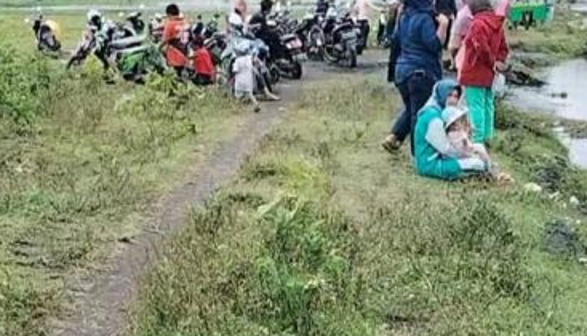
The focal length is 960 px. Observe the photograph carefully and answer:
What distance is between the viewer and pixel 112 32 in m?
15.5

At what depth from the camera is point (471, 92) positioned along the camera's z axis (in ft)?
31.6

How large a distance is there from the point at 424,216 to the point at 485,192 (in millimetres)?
1419

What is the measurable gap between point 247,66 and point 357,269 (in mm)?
8077

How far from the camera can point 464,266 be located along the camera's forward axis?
5.97m

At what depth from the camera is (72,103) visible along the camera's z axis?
11.9 metres

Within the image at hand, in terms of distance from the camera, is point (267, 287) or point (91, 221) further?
point (91, 221)

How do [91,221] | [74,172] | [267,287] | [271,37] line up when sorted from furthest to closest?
[271,37] > [74,172] > [91,221] > [267,287]

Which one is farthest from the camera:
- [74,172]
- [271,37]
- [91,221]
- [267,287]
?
[271,37]

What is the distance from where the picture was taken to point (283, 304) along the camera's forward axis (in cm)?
475

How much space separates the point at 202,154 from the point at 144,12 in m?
9.49

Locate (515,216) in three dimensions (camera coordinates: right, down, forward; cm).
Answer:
(169, 37, 758)

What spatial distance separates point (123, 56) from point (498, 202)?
8175 mm

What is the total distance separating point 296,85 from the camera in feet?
50.2

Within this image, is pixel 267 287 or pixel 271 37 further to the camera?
pixel 271 37

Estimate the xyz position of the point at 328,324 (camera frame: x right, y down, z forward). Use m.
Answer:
(0.17, 0.75, 4.69)

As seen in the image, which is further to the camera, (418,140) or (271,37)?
(271,37)

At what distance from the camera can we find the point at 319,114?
12.3 metres

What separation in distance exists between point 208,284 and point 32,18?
18.2 metres

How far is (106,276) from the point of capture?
5.98m

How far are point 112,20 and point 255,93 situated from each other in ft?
18.3

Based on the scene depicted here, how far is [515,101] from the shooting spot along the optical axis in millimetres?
16742

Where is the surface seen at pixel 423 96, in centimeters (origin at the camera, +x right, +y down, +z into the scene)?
(124, -69, 948)
